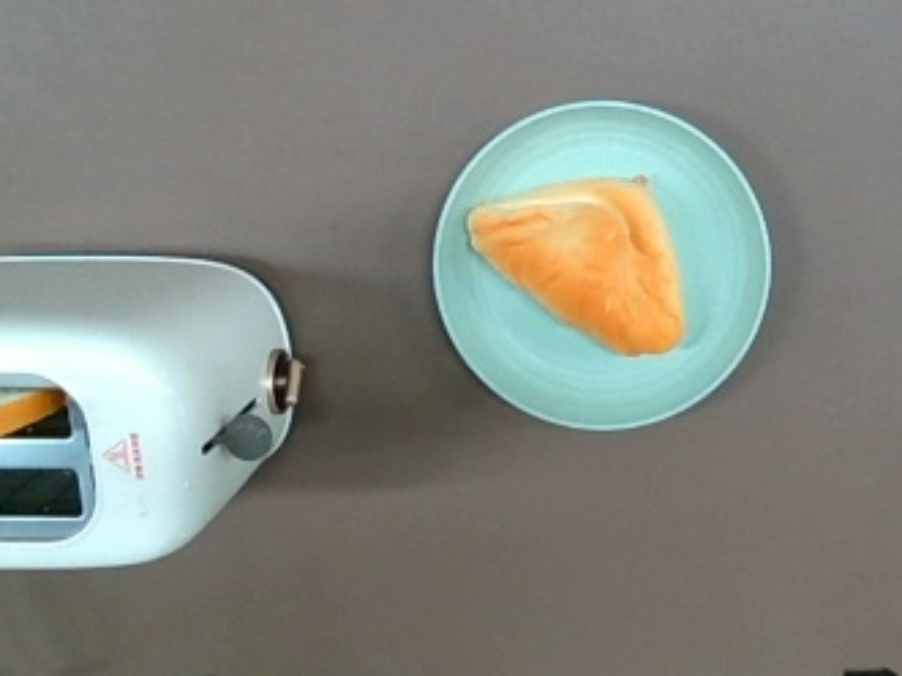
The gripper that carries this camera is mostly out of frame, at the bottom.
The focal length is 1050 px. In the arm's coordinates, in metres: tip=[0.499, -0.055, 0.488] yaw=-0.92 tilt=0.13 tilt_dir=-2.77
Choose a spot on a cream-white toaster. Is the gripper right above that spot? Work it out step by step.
Cream-white toaster: at (137, 363)
Where the gripper would land: (624, 194)
Gap right in the picture ≈ -0.230 m
Gap up in the picture ≈ -0.058 m
Picture right, in the arm's axes = (cos(yaw), sin(yaw)) = (cos(-0.92), sin(-0.92)) = (0.606, -0.796)
Picture up, in the arm's axes = (-sin(yaw), cos(yaw)) = (0.796, 0.606)
Move = gap right · picture right + gap up · picture up = -0.230 · (0.606, -0.796) + (-0.058) · (0.796, 0.606) = (-0.186, 0.148) m
Target = tip + move = (0.499, -0.055) + (-0.186, 0.148) = (0.313, 0.093) m
Length of the move = √((-0.186)² + 0.148²) = 0.238 m
Lined up (within 0.02 m)? 0.238 ≥ 0.02, so no
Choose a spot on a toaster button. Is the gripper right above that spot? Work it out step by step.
Toaster button: at (246, 434)
Where the gripper would land: (624, 194)
Gap right in the picture ≈ -0.190 m
Gap up in the picture ≈ -0.103 m
Picture right, in the arm's axes = (cos(yaw), sin(yaw)) = (cos(-0.92), sin(-0.92)) = (0.606, -0.796)
Picture up, in the arm's axes = (-sin(yaw), cos(yaw)) = (0.796, 0.606)
Move = gap right · picture right + gap up · picture up = -0.190 · (0.606, -0.796) + (-0.103) · (0.796, 0.606) = (-0.197, 0.089) m
Target = tip + move = (0.499, -0.055) + (-0.197, 0.089) = (0.302, 0.034) m
Length of the move = √((-0.197)² + 0.089²) = 0.216 m
Lined up (within 0.02 m)? 0.216 ≥ 0.02, so no
